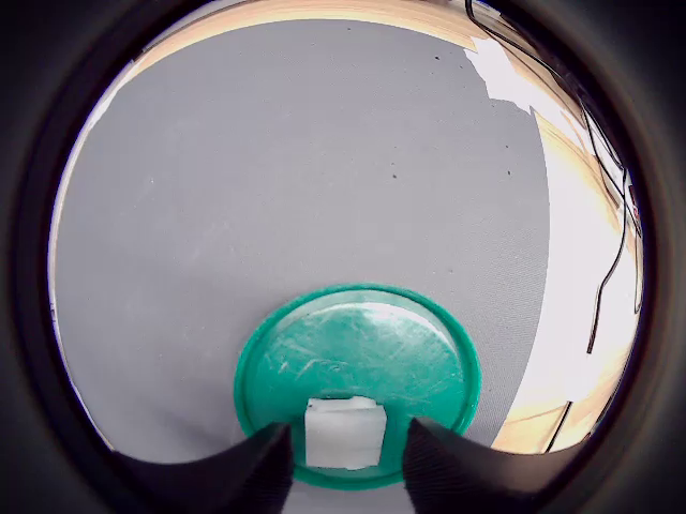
Input: Please tell me the depth of pixel <494, 407> as seen from the camera. Report lengths in m.
Output: Estimated at 0.093 m.
Input: I'd like the distance from the camera to the single white terminal @ <344, 434>. Report lengths in m.
Output: Its depth is about 0.080 m.
Input: how far away is pixel <375, 320> from the camera in this shot
Report lengths in m.
Output: It's roughly 0.091 m from the lens.
